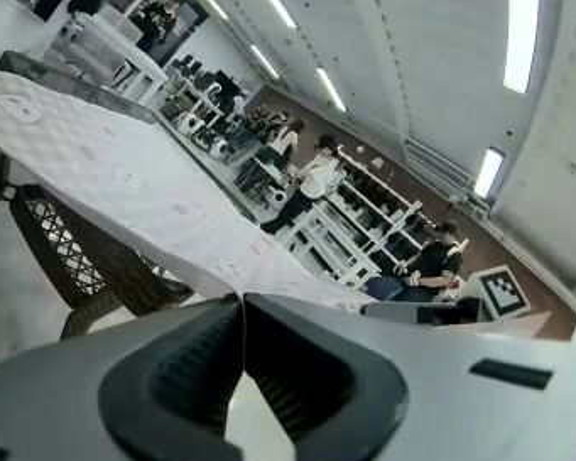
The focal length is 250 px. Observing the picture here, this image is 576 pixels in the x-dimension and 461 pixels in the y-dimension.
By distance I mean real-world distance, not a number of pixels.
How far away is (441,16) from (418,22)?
276 millimetres

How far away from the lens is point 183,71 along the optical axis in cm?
324.4

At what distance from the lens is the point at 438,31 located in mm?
1777

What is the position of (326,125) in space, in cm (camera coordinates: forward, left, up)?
(415.5, -71.5, 175.7)

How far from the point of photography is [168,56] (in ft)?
9.806

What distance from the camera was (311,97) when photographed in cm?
406.7

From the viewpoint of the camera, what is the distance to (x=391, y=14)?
193.4 cm

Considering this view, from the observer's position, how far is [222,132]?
4.021 m

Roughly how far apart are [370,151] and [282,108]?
5.468 ft

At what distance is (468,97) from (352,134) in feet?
7.181

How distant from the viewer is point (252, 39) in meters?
3.351

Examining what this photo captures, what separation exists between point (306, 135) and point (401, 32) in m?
2.266

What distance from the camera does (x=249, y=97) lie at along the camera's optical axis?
12.829 ft

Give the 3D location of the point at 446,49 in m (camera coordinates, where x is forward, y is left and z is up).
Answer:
(1.895, -1.597, 1.568)

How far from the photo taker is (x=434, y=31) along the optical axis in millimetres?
1803

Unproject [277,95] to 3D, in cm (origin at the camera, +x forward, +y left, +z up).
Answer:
(398.7, 11.3, 230.7)
